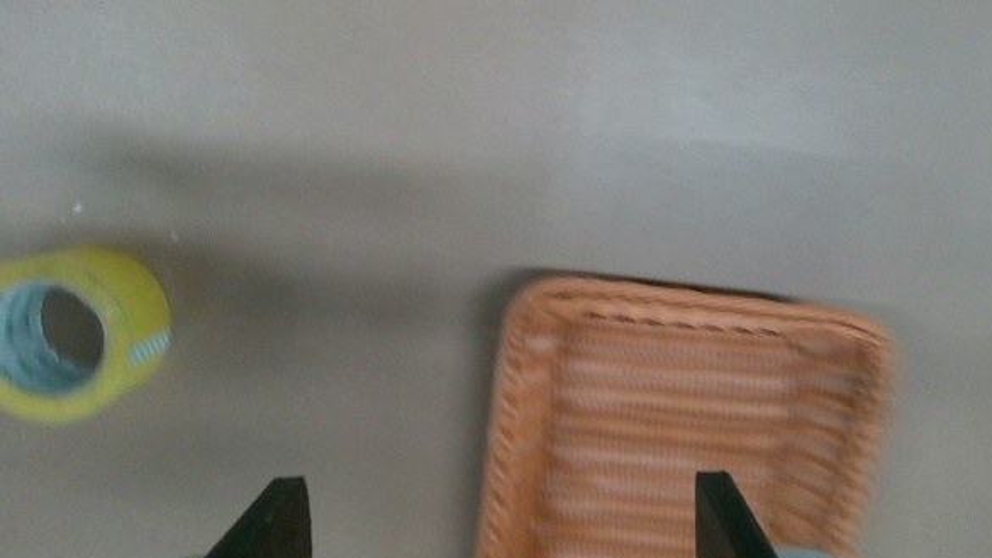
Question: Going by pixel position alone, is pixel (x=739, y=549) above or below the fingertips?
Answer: Pixel (x=739, y=549) appears below the fingertips in the image.

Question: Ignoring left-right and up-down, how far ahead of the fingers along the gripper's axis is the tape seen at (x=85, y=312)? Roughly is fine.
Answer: Looks like 29cm.

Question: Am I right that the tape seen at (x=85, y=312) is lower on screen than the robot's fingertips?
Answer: Nope.

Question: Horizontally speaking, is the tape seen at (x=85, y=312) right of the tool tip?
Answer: Nope

